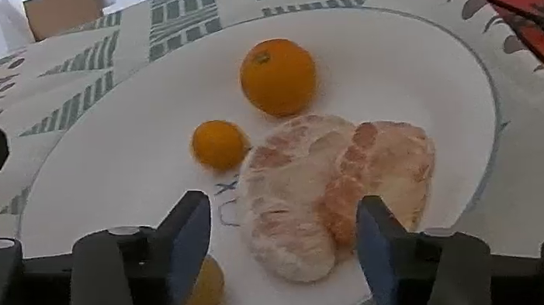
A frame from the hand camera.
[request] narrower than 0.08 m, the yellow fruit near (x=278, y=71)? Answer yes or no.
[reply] Yes
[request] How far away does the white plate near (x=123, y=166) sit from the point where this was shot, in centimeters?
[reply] 27.4
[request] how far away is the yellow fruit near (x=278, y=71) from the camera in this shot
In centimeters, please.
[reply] 27.6
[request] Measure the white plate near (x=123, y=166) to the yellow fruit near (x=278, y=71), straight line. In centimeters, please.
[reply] 8.9
